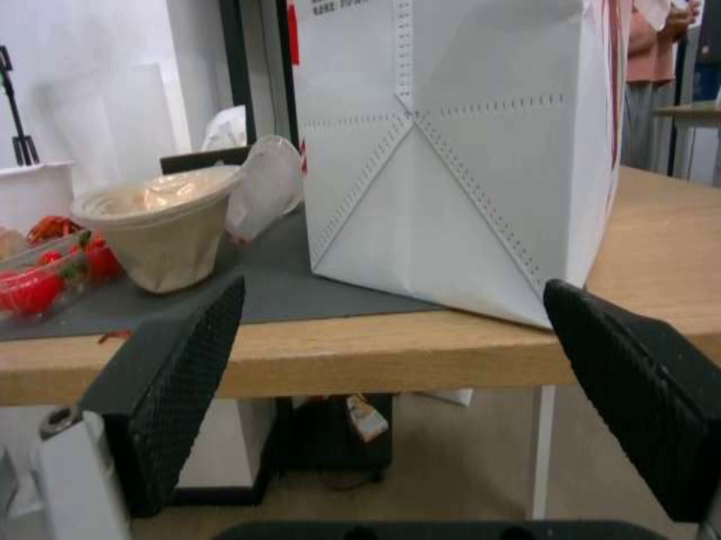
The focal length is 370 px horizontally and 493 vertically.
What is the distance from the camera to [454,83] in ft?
0.661

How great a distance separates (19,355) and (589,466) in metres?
1.285

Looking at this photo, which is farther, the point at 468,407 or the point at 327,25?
the point at 468,407

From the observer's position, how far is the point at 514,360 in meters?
0.186

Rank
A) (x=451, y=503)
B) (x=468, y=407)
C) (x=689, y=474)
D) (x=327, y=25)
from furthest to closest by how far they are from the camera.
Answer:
(x=468, y=407)
(x=451, y=503)
(x=327, y=25)
(x=689, y=474)

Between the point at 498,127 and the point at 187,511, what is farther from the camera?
the point at 187,511

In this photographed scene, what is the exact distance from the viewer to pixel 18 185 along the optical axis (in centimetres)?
49.4

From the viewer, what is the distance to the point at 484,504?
3.322 ft

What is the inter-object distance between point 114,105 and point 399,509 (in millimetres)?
1058

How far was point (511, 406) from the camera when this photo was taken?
1324mm

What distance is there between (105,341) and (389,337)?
19.7 centimetres

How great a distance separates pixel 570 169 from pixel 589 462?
3.847 feet

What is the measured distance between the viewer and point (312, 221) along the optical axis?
29.1cm

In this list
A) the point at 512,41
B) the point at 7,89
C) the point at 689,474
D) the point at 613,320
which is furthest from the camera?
the point at 7,89

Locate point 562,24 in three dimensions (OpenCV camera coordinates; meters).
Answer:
(0.091, -0.084, 0.162)

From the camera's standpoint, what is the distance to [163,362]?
0.250ft

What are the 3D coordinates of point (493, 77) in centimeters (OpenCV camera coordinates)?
(6.8, -7.6, 18.7)

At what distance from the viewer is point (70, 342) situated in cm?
25.6

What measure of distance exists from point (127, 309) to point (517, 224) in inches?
11.53

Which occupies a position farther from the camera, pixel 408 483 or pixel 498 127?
pixel 408 483

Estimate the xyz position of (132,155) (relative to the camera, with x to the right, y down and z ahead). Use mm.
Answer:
(-533, -205, 839)

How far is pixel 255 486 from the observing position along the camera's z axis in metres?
1.089

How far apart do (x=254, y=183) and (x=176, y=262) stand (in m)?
0.176
